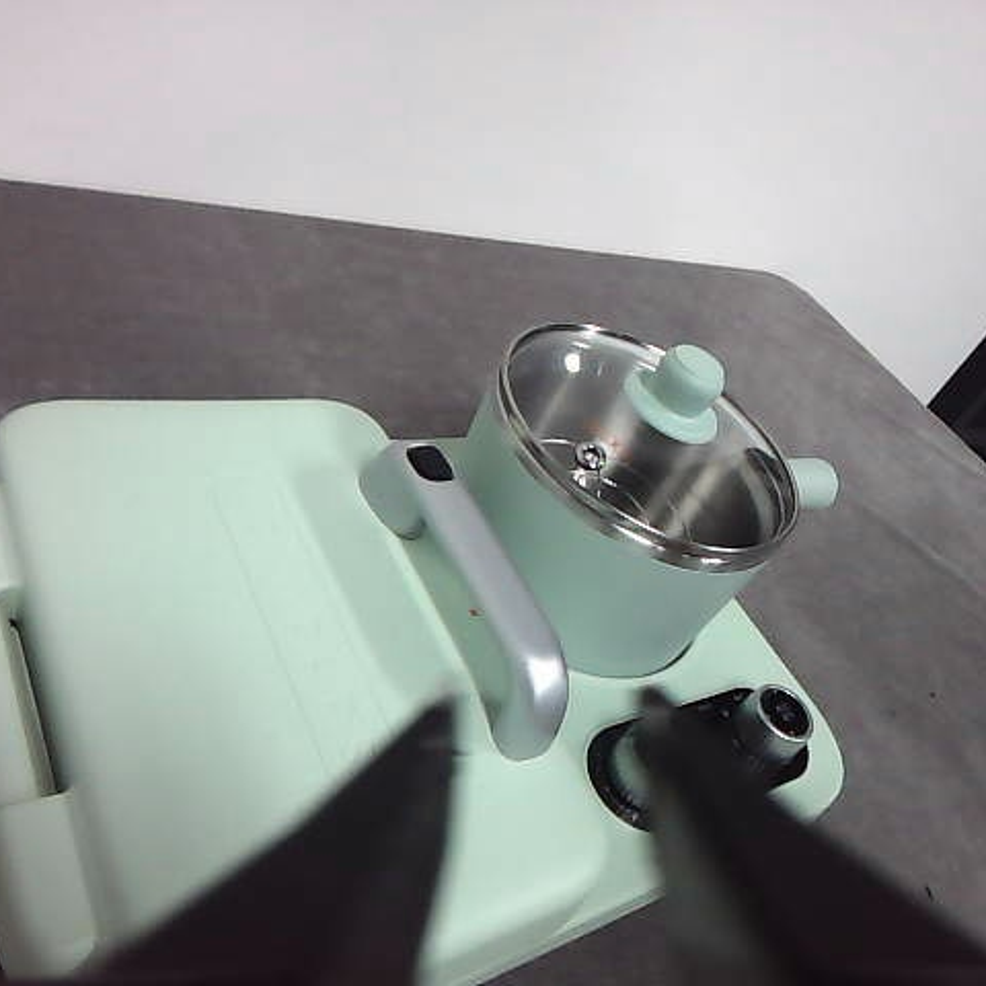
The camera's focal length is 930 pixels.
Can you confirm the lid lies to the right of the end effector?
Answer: yes
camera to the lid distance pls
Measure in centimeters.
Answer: 43.2
